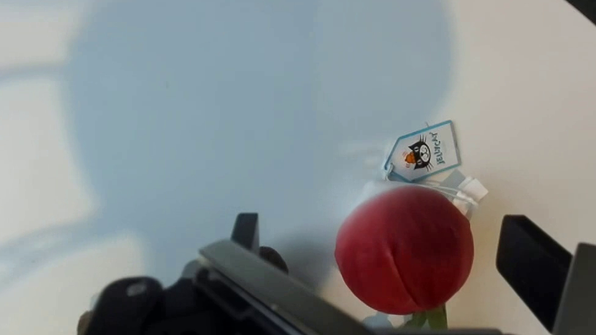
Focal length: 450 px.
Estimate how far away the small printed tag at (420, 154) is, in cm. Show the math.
Real size ≈ 4.9 cm
Edge pixels: (384, 167), (456, 142)
Size in pixels = √((456 - 384)² + (167 - 142)²) = 76 px
Depth = focal length · real size / size in pixels = 450 · 4.9 / 76 = 29.0 cm
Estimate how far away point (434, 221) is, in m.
0.23
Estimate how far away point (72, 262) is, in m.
0.28
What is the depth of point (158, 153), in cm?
27.1
